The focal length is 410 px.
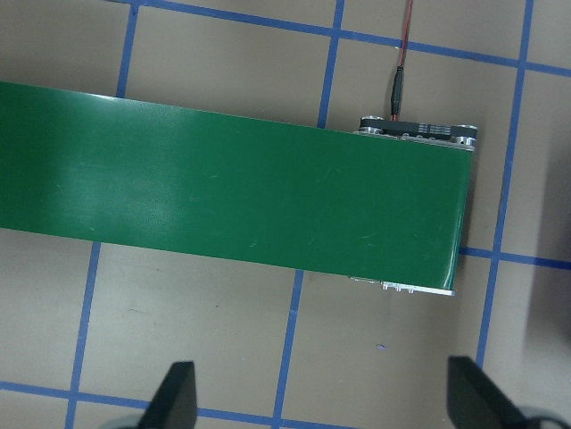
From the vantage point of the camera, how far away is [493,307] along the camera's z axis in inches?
19.98

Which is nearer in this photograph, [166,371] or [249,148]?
[249,148]

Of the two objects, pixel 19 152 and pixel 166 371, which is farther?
pixel 166 371

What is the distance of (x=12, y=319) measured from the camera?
1.580 ft

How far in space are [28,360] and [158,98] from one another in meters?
0.343

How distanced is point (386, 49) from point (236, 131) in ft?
0.722

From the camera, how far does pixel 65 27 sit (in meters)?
0.481

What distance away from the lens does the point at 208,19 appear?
19.24 inches

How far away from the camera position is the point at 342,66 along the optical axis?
49.6 centimetres

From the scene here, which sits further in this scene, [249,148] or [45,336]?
[45,336]

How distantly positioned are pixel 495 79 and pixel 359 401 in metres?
0.428

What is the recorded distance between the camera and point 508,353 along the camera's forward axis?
1.670 ft

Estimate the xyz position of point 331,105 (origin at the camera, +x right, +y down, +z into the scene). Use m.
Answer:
(0.051, -0.130, 0.496)

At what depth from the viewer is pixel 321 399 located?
0.499 metres

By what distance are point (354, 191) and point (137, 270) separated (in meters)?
0.269

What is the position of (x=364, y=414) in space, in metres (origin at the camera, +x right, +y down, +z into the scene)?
(0.092, 0.243, 0.501)

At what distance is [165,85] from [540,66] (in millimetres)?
457

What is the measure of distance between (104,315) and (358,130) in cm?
37.2

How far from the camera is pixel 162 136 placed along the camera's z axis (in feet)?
1.375

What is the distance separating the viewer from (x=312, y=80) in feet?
1.623

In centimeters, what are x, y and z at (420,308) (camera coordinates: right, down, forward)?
(16.1, 11.6, 50.3)
